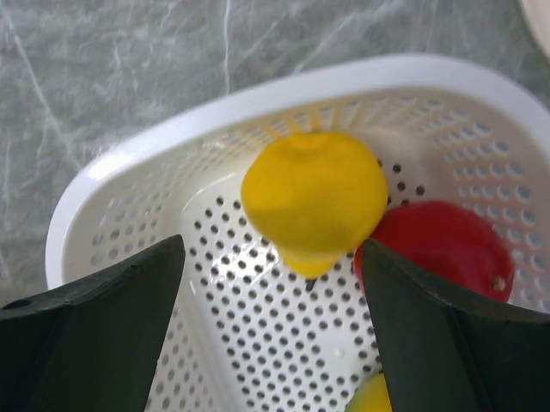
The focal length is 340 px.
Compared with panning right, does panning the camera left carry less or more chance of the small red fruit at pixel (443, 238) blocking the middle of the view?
less
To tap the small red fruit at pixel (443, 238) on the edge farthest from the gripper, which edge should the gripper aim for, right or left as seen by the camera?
right
